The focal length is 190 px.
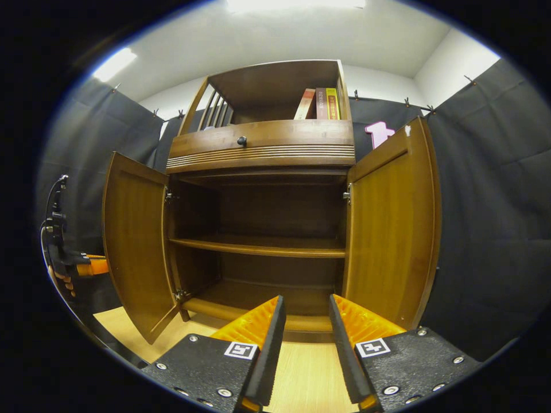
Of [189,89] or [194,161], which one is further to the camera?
[189,89]

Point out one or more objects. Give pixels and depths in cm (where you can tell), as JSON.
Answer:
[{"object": "small dark knob", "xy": [241, 140], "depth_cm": 47.4}, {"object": "light wood floor", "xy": [298, 373]}]

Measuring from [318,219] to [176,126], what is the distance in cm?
134.8

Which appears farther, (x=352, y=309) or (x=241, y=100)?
(x=241, y=100)

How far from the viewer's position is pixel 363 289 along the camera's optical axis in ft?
0.973

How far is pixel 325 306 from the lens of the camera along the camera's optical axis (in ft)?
2.043

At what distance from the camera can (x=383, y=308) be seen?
199mm

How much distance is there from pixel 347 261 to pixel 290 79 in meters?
0.920

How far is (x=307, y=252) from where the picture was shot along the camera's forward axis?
18.31 inches

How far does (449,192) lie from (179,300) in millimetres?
1480

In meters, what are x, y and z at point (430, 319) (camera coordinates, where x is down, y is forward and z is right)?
(0.819, 0.616, 0.942)

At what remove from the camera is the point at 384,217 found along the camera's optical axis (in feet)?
0.799

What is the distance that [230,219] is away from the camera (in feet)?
2.923

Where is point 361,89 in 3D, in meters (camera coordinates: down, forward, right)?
(-1.247, 1.225, 0.735)

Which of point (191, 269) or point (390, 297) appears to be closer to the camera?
point (390, 297)

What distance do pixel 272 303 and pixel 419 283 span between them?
0.154 m

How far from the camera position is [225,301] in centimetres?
63.7

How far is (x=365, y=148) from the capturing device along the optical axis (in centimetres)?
94.1
